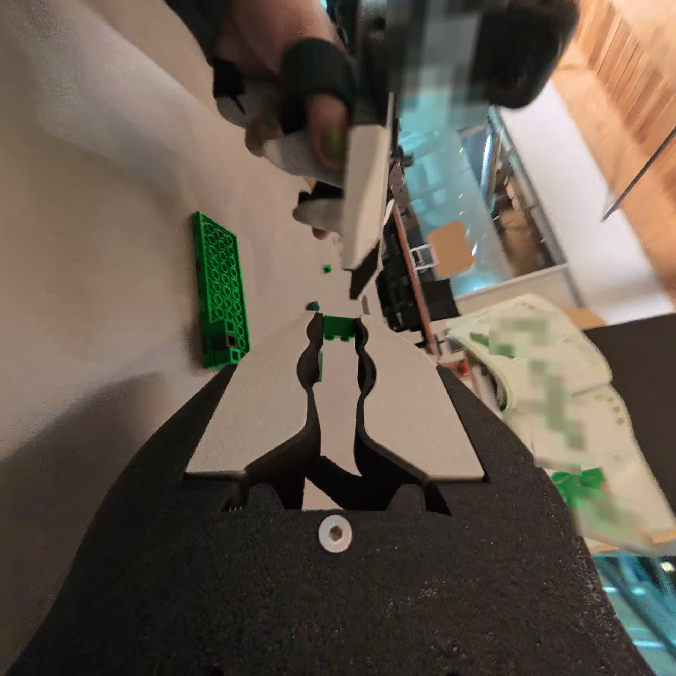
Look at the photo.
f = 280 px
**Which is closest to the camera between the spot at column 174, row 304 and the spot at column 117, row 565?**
Of the two, the spot at column 174, row 304 and the spot at column 117, row 565, the one nearest the camera is the spot at column 117, row 565.

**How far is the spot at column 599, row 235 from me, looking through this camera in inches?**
The spot at column 599, row 235 has a depth from the camera of 131.5 inches.

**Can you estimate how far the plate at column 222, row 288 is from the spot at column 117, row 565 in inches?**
As the crow flies, the spot at column 117, row 565 to the plate at column 222, row 288 is 5.7 inches.

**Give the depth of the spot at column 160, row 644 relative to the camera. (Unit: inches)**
The photo places the spot at column 160, row 644 at a depth of 1.5 inches.

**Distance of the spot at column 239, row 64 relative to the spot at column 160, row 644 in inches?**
From the spot at column 160, row 644 to the spot at column 239, row 64 it is 8.2 inches.

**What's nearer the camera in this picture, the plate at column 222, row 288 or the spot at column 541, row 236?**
Comparing the plate at column 222, row 288 and the spot at column 541, row 236, the smaller distance from the camera belongs to the plate at column 222, row 288.

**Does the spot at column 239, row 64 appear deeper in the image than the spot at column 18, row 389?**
Yes.

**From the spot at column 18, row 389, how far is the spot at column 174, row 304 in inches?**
The spot at column 174, row 304 lies at a distance from the spot at column 18, row 389 of about 2.7 inches.

